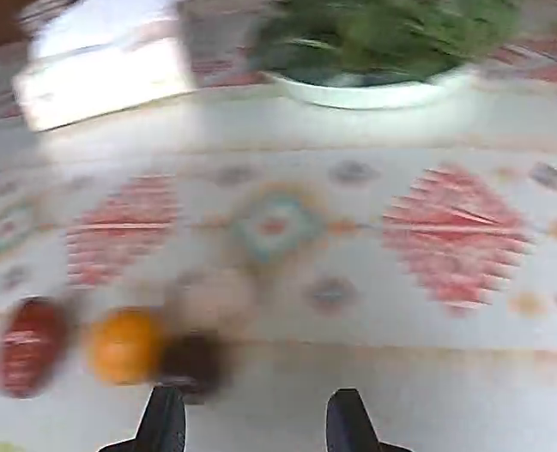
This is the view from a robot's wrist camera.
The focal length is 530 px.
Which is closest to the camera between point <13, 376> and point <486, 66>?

Point <13, 376>.

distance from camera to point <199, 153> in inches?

About 13.4 inches.

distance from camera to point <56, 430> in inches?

About 7.8 inches.

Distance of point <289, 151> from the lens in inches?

About 12.7 inches.

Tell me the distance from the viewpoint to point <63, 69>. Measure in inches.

About 15.1 inches.

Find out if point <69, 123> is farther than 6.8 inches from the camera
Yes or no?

Yes.

